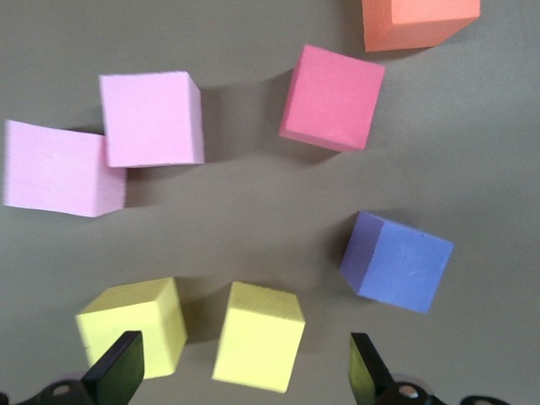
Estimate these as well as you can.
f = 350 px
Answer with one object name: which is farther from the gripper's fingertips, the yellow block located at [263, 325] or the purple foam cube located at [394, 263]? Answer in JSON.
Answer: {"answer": "purple foam cube"}
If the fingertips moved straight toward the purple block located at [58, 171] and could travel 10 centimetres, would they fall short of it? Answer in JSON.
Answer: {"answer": true}
